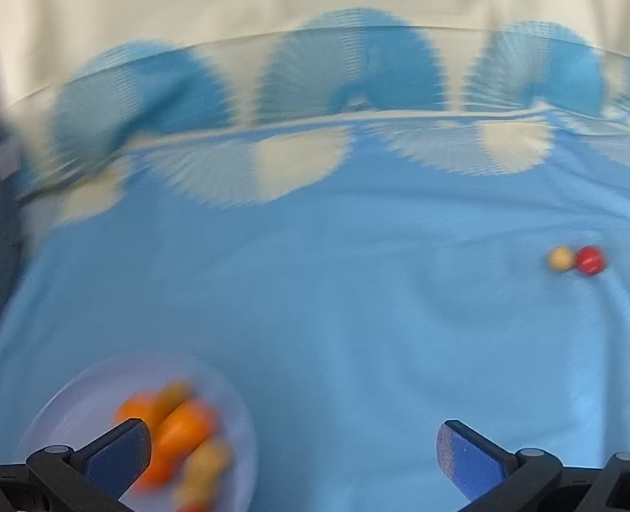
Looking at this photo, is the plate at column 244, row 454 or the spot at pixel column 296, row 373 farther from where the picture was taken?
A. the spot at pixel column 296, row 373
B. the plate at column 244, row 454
A.
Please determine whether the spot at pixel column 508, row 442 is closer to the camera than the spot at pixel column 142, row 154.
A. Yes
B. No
A.
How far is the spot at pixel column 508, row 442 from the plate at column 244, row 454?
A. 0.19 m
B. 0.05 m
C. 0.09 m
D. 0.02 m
A.
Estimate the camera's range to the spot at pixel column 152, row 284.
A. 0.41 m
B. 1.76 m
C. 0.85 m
A.
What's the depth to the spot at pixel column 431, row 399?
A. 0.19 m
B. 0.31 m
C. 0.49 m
B.
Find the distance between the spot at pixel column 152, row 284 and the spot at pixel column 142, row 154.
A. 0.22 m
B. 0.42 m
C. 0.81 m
A.
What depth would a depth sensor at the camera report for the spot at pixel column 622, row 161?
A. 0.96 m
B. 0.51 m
B.
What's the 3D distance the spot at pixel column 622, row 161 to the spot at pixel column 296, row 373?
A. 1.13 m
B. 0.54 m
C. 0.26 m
B.
